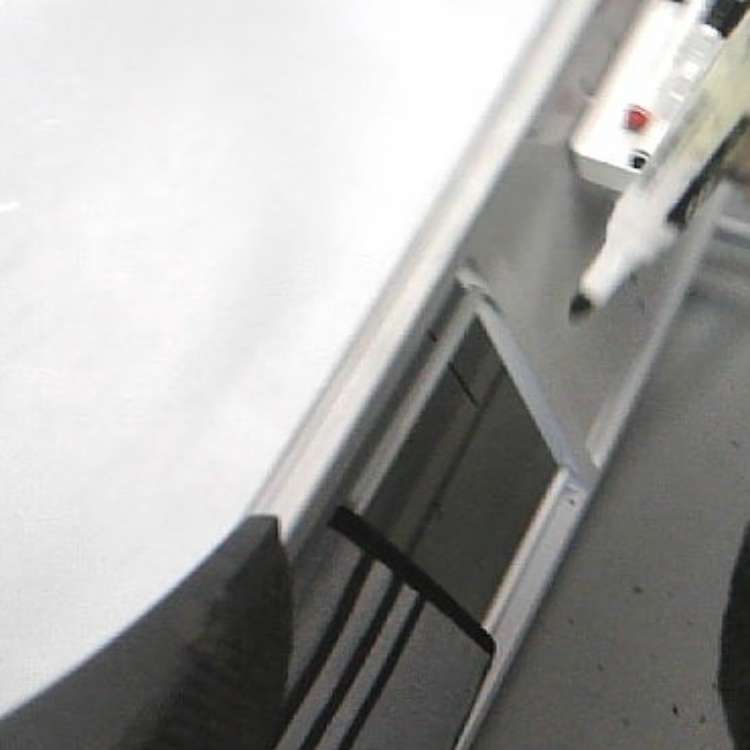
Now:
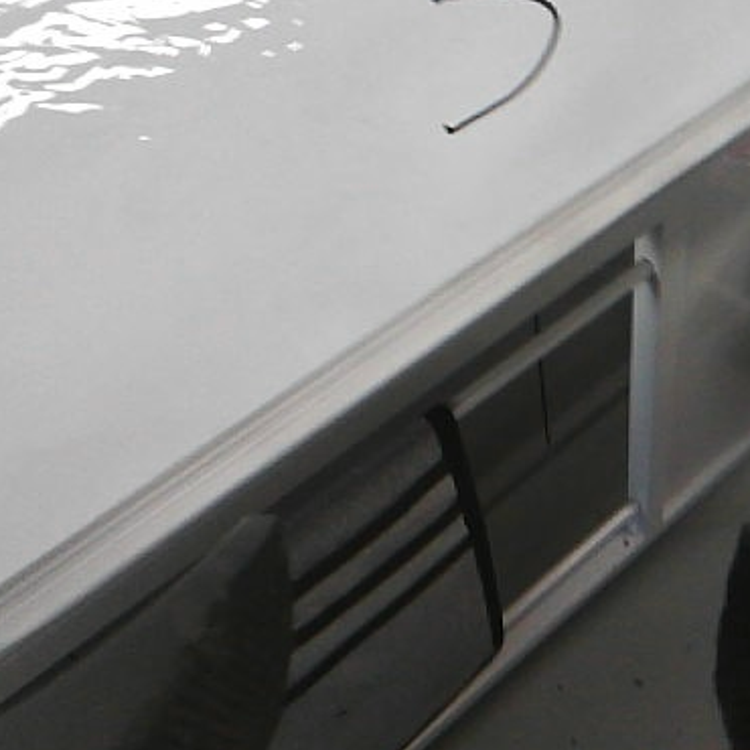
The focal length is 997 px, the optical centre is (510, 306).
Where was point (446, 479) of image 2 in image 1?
[375, 565]
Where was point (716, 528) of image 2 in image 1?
[655, 419]
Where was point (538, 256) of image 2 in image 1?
[366, 371]
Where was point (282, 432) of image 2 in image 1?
hidden
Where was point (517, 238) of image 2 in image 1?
[340, 364]
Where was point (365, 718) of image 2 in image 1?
out of view
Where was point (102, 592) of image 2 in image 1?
out of view
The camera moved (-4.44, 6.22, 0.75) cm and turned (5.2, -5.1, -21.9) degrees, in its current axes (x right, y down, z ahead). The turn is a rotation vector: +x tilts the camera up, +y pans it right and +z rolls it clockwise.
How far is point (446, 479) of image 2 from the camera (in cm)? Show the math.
Same point in image 1: (375, 565)
Lens distortion: small
Corrected for the turn = (375, 565) rotated by (-5.2, 5.1, 21.9) degrees = (355, 604)
Parallax in y = 604 - 479 = 125 px
Pixels from centre = 604 - 306 = 298 px
Depth = (focal length × move down - pixels from centre × move ahead) / parallax = (997 × 6.22 - 298 × 0.75) / 125 = (6201.34 - 223.5) / 125 = 5977.84 / 125 = 47.8 cm
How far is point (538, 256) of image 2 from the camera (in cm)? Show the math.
Same point in image 1: (366, 371)
Lens distortion: small
Corrected for the turn = (366, 371) rotated by (-5.2, 5.1, 21.9) degrees = (422, 418)
Parallax in y = 418 - 256 = 162 px
Pixels from centre = 418 - 306 = 112 px
Depth = (focal length × move down - pixels from centre × move ahead) / parallax = (997 × 6.22 - 112 × 0.75) / 162 = (6201.34 - 84) / 162 = 6117.34 / 162 = 37.8 cm
